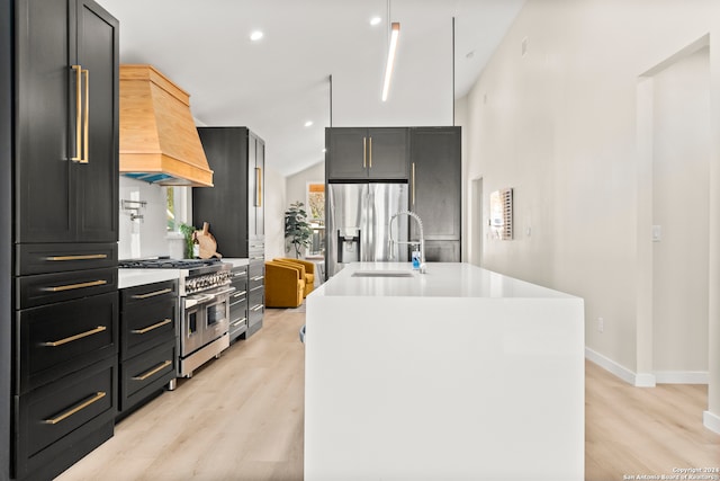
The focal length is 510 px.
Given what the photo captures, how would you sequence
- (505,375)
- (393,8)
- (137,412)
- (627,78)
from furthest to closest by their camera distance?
1. (393,8)
2. (627,78)
3. (137,412)
4. (505,375)

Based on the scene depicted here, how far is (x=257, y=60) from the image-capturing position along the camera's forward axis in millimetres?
5289

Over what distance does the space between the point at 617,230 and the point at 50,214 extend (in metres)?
3.75

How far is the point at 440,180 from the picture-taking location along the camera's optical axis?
5.66 metres

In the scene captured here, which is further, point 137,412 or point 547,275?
point 547,275

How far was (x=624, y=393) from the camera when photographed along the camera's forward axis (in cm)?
347

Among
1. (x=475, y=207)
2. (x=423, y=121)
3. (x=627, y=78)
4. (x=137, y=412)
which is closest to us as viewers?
(x=137, y=412)

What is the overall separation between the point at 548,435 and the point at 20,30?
2.61 meters

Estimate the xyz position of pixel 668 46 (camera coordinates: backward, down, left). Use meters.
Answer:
(-3.27, -1.25, -2.00)

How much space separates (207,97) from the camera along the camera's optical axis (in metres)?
5.61

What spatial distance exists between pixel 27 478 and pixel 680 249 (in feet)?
13.7

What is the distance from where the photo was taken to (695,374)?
372cm

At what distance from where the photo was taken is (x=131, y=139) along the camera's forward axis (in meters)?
3.89

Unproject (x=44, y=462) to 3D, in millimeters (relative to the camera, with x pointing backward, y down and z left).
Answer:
(-2145, 941, 1340)

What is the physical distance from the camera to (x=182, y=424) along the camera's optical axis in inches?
115

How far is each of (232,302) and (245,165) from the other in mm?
1572

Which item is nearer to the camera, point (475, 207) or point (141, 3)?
point (141, 3)

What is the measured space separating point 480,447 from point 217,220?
435 centimetres

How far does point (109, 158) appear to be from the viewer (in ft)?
8.93

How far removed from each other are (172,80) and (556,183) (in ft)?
12.8

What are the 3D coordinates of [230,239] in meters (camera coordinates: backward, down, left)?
(-5.59, -0.01, 1.44)

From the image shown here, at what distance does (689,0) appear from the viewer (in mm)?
3051

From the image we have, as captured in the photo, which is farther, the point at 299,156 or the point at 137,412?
the point at 299,156
